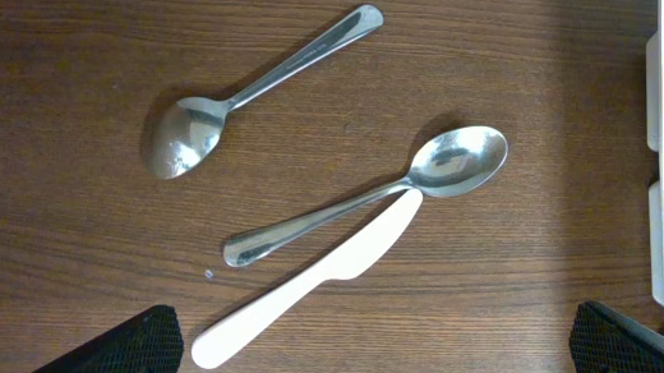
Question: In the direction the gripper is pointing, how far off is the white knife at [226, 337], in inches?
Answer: 4.6

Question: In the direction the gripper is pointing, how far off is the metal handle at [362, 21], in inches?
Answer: 9.3

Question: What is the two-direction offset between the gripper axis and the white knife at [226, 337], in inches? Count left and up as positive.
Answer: (3.7, -5.1)

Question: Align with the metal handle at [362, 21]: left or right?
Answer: left

